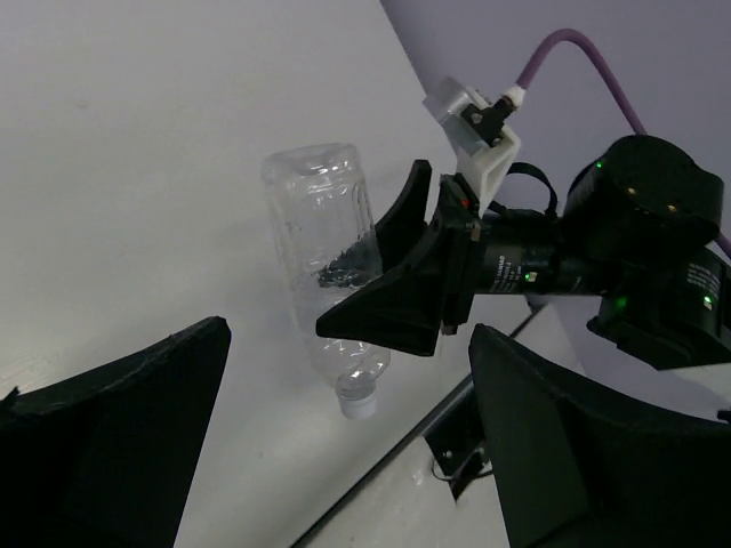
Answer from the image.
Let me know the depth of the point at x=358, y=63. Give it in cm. The point at x=358, y=63 sits about 70.5 cm away.
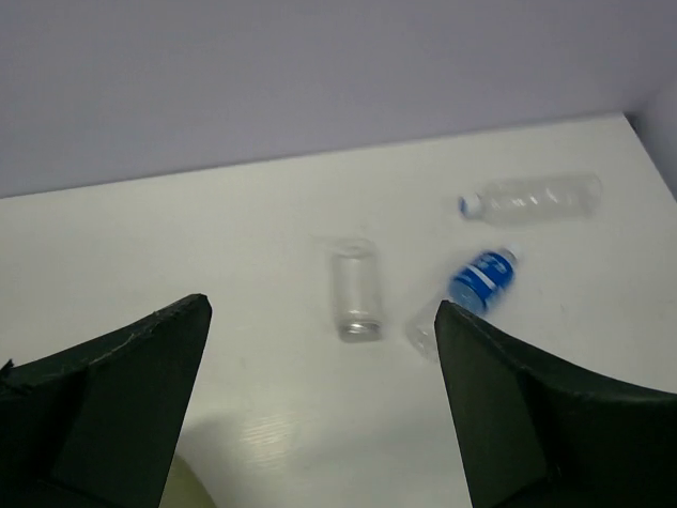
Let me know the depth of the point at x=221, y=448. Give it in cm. The point at x=221, y=448 sits about 50.7 cm away.
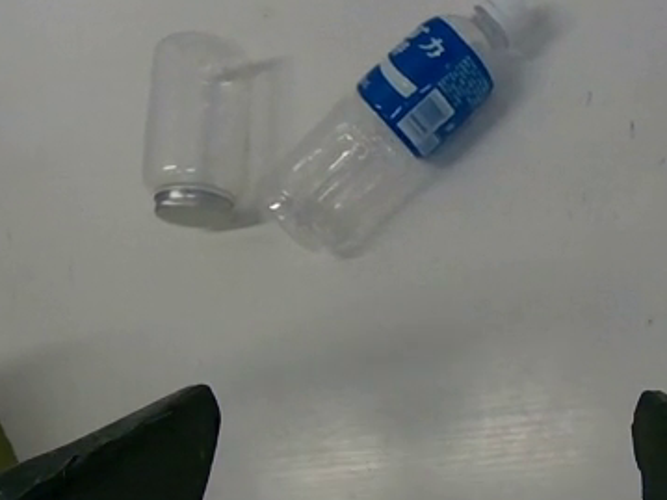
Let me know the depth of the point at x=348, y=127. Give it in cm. The point at x=348, y=127 sits about 53.0 cm away.
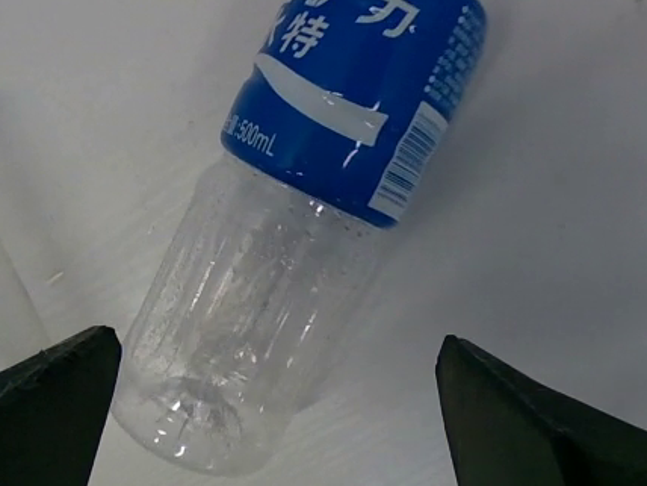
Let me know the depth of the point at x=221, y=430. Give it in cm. The point at x=221, y=430 sits about 23.9 cm away.
